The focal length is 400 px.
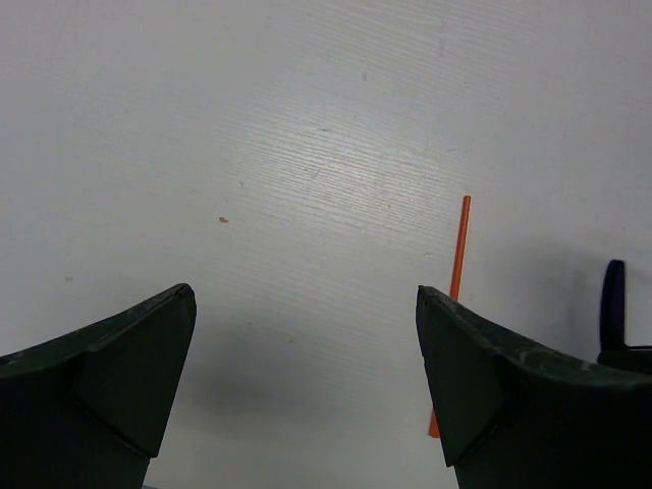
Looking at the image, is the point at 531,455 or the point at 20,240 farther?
the point at 20,240

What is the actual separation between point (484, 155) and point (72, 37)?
0.321m

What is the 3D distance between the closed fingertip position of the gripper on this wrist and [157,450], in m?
0.068

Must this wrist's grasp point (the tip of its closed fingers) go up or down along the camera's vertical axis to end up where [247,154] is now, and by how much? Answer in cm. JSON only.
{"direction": "up", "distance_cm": 8.7}

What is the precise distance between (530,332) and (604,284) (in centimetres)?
6.5

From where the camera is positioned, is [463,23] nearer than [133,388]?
No

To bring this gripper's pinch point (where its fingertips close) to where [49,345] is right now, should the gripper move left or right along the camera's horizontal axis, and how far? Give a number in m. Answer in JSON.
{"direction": "left", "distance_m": 0.055}

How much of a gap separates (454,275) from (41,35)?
0.355 meters

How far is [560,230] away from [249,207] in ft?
0.805

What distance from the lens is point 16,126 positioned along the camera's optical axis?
28.8 cm

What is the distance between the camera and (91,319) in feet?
0.959

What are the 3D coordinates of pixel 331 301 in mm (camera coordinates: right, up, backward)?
(10, -40, -304)

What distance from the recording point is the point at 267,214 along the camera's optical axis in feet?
0.984

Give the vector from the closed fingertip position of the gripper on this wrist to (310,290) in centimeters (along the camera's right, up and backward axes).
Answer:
(-0.1, -1.5, -15.3)

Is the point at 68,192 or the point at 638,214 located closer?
the point at 68,192

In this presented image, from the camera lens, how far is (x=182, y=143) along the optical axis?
295 mm

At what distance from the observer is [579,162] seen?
0.315m

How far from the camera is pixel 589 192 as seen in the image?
12.44 inches

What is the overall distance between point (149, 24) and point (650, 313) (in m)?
0.452

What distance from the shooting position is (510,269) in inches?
12.30

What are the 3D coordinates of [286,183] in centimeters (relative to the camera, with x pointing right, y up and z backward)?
(-2.4, 4.8, -30.1)

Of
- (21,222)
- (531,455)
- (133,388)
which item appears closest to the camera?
(531,455)

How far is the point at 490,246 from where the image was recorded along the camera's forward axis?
0.311 m

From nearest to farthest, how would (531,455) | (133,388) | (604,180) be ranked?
(531,455), (133,388), (604,180)

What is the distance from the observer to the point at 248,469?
0.301 m

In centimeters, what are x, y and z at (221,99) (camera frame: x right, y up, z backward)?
(-7.2, 11.1, -29.7)

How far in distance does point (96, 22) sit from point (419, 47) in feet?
0.794
